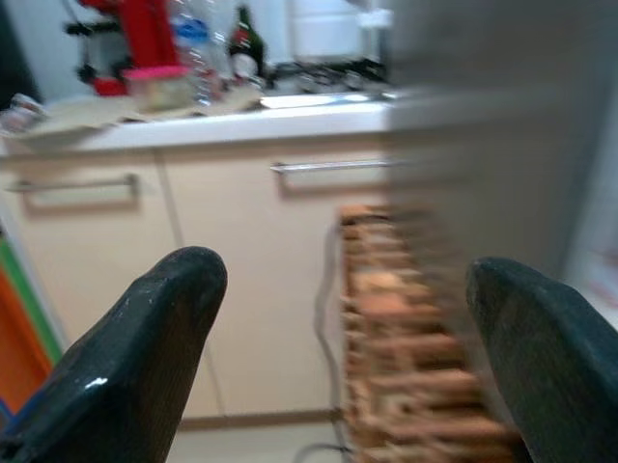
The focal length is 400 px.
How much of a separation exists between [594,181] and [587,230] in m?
0.028

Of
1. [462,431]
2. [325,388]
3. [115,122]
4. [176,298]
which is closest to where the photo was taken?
[176,298]

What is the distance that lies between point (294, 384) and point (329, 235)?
38.2 cm

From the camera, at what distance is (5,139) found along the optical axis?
1.958 feet

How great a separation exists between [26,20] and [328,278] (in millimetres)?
951

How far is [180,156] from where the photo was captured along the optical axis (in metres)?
0.628

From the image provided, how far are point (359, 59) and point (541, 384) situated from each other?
89.4 cm

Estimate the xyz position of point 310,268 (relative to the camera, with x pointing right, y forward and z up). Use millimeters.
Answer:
(-4, 724, -68)

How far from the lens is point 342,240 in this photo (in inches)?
27.19

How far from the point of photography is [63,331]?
80.6 centimetres

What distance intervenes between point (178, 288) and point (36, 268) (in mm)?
826

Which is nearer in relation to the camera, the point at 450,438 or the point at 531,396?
the point at 531,396

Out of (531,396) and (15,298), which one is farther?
(15,298)

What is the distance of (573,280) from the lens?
8.73 inches

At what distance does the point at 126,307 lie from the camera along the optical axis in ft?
0.223

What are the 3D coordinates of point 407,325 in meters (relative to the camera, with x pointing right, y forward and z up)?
(0.100, 0.414, -0.099)

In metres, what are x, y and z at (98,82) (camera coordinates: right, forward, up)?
(-0.485, 0.881, 0.340)

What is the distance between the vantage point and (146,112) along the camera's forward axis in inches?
25.61

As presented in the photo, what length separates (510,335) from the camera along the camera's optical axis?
0.082 meters

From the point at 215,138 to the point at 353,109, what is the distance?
217 millimetres

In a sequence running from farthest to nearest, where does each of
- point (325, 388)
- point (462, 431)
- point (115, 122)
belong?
1. point (325, 388)
2. point (115, 122)
3. point (462, 431)

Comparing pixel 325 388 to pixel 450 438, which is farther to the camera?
pixel 325 388

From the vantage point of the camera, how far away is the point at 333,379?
2.823 ft
